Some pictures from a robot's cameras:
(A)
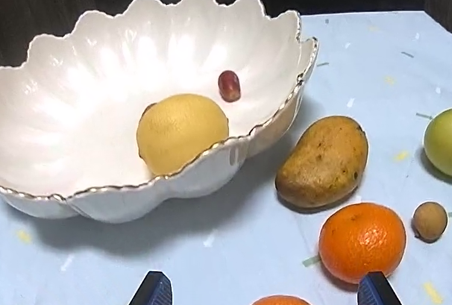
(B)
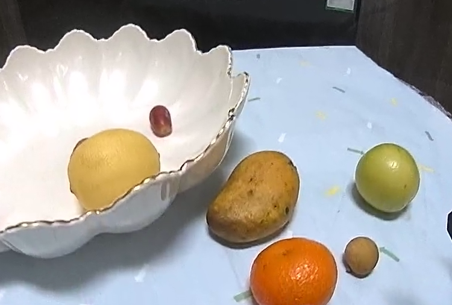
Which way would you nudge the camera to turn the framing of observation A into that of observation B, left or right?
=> right
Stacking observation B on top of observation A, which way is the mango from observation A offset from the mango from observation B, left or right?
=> right
